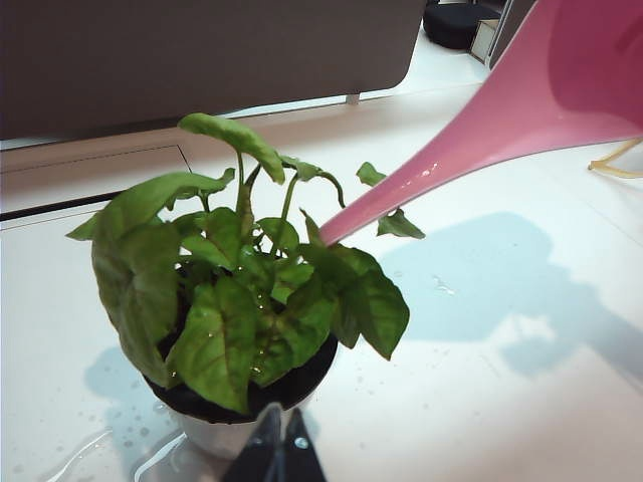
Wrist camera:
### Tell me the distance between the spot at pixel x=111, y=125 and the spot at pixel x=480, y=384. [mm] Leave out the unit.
573

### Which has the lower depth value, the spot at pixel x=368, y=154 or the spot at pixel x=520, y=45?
spot at pixel x=520, y=45

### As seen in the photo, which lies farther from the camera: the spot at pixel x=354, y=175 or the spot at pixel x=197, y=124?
spot at pixel x=354, y=175

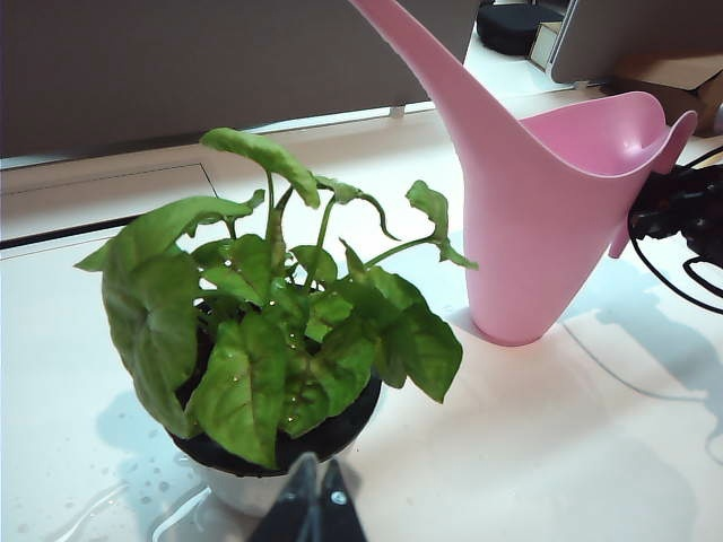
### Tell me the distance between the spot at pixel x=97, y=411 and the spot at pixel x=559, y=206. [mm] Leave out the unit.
384

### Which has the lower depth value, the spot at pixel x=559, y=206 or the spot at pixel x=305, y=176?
spot at pixel x=305, y=176

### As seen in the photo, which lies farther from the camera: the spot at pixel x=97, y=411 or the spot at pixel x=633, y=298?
spot at pixel x=633, y=298

